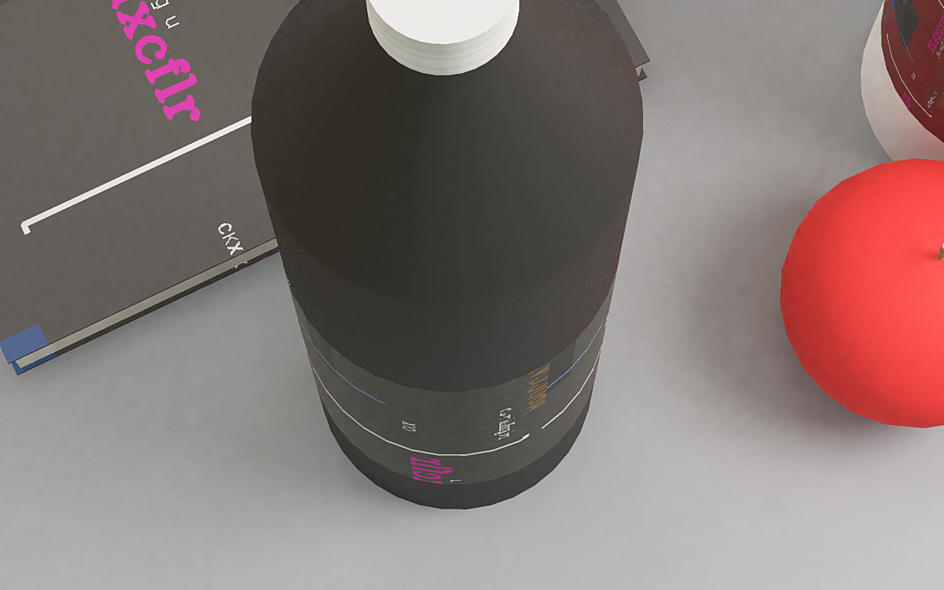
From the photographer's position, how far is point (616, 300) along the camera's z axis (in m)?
0.741

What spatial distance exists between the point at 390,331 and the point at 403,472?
0.160 m

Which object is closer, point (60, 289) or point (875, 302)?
point (875, 302)

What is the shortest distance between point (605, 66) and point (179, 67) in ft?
0.923

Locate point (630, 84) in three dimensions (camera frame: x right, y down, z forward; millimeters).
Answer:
(35, -47, 508)

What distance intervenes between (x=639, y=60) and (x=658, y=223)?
0.054 metres

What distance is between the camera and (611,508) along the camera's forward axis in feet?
2.369

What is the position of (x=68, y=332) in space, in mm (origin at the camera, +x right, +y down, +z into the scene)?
(-128, 12, 723)

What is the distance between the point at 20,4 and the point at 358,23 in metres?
0.319

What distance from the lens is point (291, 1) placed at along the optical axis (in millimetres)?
754

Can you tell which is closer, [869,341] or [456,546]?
[869,341]

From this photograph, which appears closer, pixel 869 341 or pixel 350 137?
pixel 350 137

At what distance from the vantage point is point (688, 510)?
2.368ft

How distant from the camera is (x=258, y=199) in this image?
2.411 ft

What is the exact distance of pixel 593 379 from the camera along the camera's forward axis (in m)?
0.678

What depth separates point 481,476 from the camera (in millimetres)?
677

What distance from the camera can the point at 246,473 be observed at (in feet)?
2.381

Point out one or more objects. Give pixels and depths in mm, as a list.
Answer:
- bottle (450, 226): 482 mm
